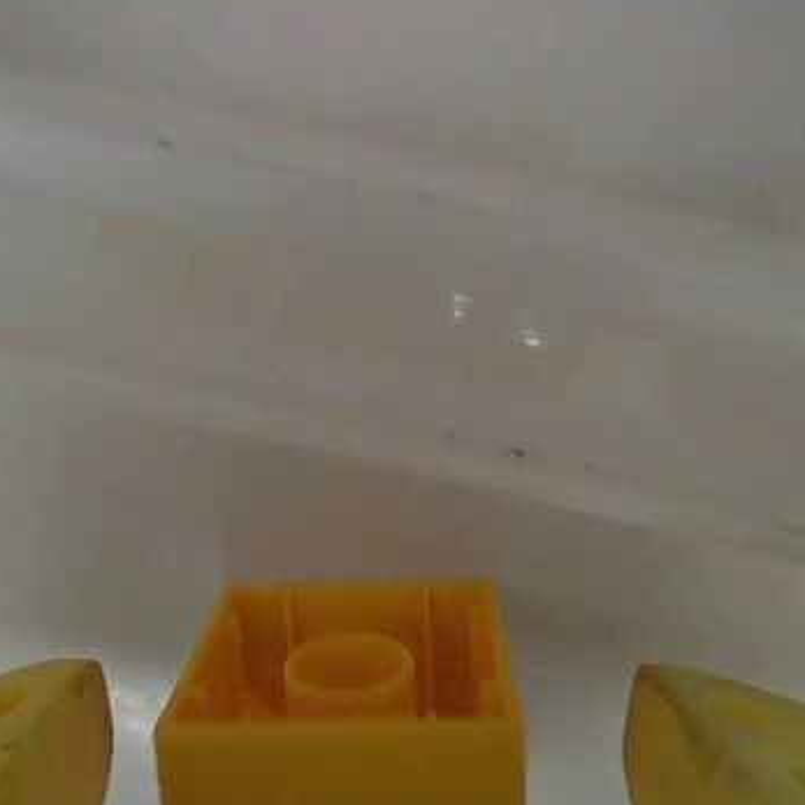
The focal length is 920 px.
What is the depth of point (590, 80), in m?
0.095
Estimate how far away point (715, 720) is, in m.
0.077
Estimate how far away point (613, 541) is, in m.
0.105
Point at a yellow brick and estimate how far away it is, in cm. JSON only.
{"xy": [342, 755], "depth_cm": 7.7}
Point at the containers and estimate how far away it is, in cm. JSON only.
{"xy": [316, 337], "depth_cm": 10.3}
